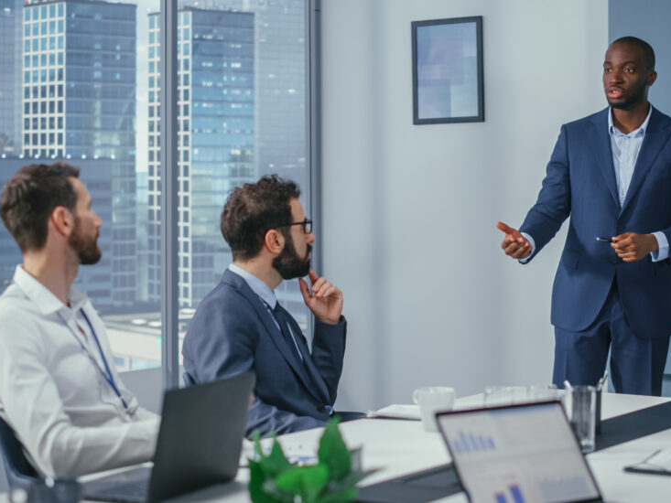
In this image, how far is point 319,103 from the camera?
5760 mm

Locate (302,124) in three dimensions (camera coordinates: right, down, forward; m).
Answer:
(-0.17, -0.66, 5.71)

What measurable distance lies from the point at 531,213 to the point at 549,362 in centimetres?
121

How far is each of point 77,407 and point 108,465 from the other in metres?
0.21

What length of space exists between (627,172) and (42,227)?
7.65 feet

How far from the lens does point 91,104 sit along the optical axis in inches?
174

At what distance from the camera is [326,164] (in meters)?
5.77

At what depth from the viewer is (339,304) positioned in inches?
128

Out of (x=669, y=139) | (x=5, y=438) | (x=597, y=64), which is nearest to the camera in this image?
(x=5, y=438)

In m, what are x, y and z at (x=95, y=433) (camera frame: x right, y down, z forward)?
(-0.47, 0.36, 2.19)

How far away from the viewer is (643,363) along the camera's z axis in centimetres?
390

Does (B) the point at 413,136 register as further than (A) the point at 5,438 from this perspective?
Yes

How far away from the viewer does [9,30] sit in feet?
13.5

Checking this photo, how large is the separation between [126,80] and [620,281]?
2186mm

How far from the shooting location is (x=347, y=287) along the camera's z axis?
5.75m

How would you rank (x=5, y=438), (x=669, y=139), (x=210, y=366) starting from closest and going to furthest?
(x=5, y=438), (x=210, y=366), (x=669, y=139)

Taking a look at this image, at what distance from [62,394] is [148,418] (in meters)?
0.32

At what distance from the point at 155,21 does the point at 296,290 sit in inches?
63.0

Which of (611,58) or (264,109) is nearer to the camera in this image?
(611,58)

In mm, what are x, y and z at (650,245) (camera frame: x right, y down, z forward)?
(1078, -20, 3707)

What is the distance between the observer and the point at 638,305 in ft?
12.8

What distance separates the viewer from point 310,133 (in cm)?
574
